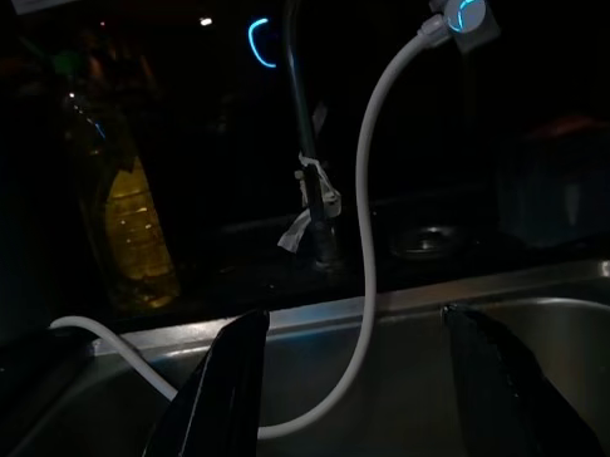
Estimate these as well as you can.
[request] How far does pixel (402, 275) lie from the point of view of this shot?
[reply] 50.4 cm
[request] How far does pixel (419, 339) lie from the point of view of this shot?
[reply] 48.3 cm
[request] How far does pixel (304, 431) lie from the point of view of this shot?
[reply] 51.0 cm
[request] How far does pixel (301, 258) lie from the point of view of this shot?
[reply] 57.2 cm
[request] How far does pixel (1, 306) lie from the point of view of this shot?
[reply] 49.8 cm
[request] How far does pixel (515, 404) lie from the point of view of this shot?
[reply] 7.3 cm
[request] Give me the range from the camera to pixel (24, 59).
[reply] 54.7 cm
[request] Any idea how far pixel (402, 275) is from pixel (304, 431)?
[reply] 18.8 cm
